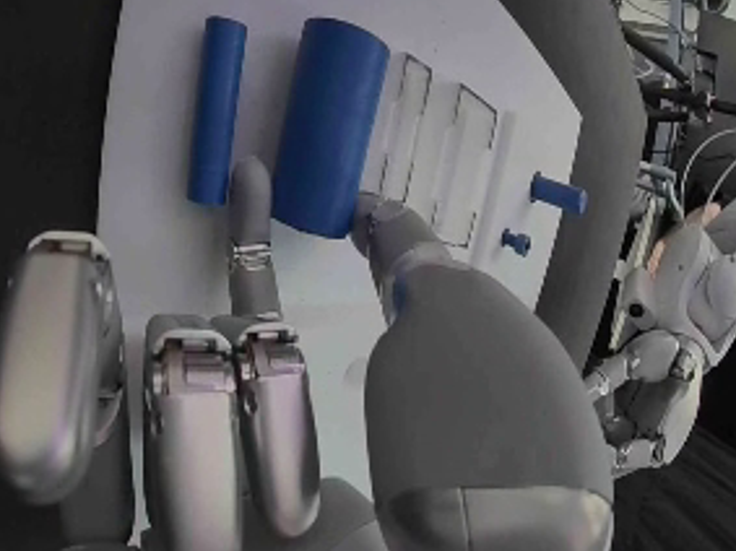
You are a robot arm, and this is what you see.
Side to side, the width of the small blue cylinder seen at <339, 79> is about 2.9 centimetres.
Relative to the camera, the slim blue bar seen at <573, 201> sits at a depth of 21.6 centimetres.
